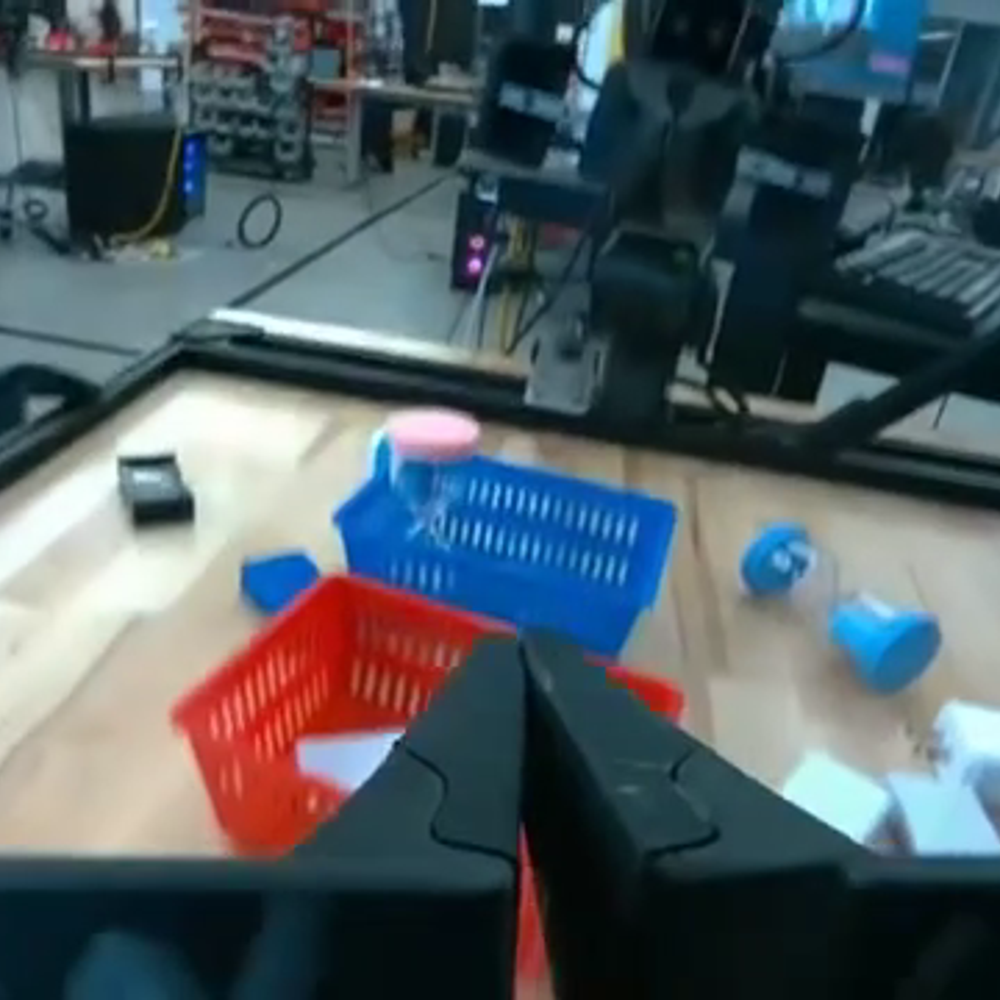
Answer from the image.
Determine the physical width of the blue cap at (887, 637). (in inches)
Approx. 1.5 in
